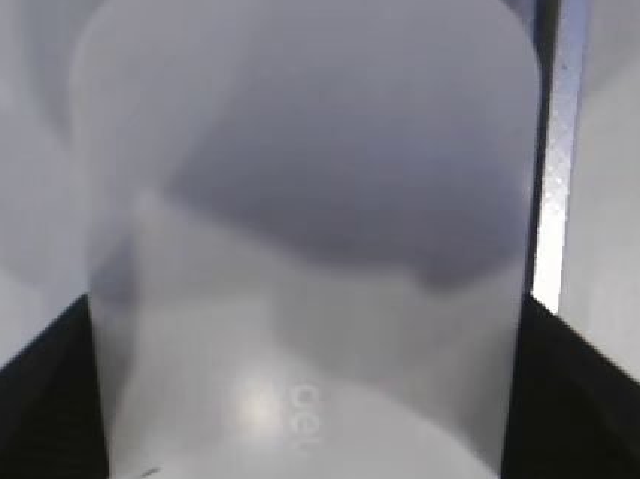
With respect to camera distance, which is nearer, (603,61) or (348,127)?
(348,127)

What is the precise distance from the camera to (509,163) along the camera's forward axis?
0.322 feet

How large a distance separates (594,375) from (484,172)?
0.094ft

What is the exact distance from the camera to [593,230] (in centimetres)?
14.6

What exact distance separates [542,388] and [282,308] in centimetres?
3.6

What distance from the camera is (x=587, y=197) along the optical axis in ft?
0.469

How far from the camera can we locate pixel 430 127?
3.78 inches

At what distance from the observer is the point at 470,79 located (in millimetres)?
95

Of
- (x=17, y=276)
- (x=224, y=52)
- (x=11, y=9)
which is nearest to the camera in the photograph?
(x=224, y=52)

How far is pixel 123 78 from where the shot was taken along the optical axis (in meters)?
0.093

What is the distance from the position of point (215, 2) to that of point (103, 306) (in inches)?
1.78

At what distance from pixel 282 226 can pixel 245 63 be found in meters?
0.022

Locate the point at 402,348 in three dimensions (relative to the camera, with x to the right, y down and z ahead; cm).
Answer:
(1.2, 1.6, 10.7)

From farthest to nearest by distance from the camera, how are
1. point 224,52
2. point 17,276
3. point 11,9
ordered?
point 17,276, point 11,9, point 224,52

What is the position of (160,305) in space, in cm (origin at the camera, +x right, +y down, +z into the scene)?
(-2.2, 0.9, 10.3)

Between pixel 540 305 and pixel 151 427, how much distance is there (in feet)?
0.199

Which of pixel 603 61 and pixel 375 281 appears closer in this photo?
pixel 375 281

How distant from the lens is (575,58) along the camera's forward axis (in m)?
0.119

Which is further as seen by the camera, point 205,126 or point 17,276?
point 17,276

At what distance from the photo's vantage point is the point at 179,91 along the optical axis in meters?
0.094

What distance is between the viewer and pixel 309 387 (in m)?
0.109

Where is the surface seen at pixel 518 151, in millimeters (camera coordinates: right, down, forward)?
(27, -12, 98)

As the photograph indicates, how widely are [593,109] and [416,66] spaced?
0.181 feet
